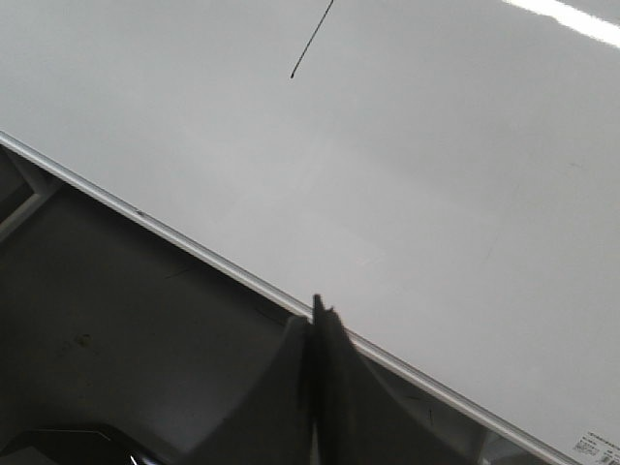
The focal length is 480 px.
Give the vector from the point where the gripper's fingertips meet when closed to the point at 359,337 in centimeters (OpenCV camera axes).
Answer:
(5.2, 8.9, 38.1)

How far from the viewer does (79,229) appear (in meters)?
1.333

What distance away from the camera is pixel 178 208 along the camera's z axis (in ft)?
1.740

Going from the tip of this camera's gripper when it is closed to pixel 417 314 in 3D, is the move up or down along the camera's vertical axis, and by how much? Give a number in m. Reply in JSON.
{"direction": "down", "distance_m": 0.058}

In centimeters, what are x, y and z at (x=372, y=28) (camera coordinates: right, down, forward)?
(5.3, -15.6, 38.7)

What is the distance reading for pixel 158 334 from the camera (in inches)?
47.53

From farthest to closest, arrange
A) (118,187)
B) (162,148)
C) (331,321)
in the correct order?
(118,187), (162,148), (331,321)

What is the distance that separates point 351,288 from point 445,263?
99 mm

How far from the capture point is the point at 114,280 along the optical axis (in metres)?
1.268

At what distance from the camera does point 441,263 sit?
1.420ft

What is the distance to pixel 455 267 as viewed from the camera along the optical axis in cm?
42.9

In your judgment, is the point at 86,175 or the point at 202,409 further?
the point at 202,409

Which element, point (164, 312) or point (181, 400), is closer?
point (181, 400)

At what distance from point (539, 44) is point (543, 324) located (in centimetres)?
23.0

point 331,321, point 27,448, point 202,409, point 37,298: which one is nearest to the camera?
point 331,321

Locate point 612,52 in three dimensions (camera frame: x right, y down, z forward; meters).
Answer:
(0.209, -0.115, 0.329)

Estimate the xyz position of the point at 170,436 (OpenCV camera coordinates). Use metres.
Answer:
(-0.308, 0.487, 1.090)

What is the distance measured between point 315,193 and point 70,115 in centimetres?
30.4

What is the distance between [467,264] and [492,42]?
18.4 centimetres

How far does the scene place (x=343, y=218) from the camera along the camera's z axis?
0.457 meters

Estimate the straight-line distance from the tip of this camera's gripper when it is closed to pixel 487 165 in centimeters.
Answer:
31.6

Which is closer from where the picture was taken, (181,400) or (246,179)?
(246,179)

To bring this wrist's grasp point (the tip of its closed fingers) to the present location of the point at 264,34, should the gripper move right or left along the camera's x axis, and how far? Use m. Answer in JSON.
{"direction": "left", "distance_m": 0.040}

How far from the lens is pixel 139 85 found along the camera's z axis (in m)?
0.494

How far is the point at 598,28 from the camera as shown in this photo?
327 mm

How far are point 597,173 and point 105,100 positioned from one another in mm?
472

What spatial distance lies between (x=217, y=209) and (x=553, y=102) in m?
0.327
